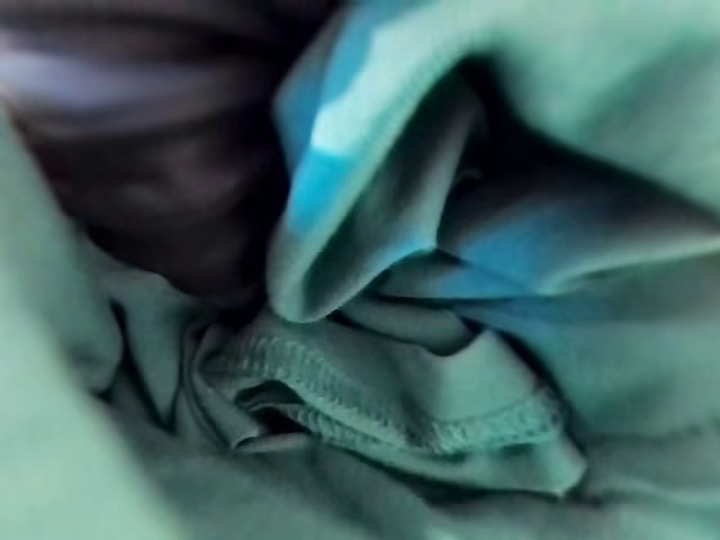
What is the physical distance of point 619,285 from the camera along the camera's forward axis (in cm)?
7.3

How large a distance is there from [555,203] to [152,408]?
0.339ft

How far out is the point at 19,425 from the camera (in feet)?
0.20

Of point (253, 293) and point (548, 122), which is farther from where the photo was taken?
point (253, 293)

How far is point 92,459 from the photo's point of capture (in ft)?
0.24

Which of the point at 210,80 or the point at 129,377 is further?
the point at 129,377

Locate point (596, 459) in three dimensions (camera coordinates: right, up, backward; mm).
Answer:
(58, -40, -82)

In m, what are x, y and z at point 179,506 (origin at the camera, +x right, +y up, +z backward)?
(-0.037, -0.050, -0.082)

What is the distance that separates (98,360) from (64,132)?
0.05 metres

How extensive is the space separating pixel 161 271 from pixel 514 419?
0.09 metres

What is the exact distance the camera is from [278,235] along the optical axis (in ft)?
0.24

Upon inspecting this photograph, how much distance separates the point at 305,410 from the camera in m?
0.08

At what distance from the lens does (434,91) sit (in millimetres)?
72

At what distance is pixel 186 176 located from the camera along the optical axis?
70 millimetres

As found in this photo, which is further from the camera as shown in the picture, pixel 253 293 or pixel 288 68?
pixel 253 293

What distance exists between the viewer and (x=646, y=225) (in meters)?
0.07

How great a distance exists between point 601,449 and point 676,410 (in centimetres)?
1.8

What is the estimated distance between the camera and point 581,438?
3.26 inches

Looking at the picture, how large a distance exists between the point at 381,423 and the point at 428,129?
0.06m

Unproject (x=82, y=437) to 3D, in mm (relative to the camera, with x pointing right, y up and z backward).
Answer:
(-52, -30, -71)
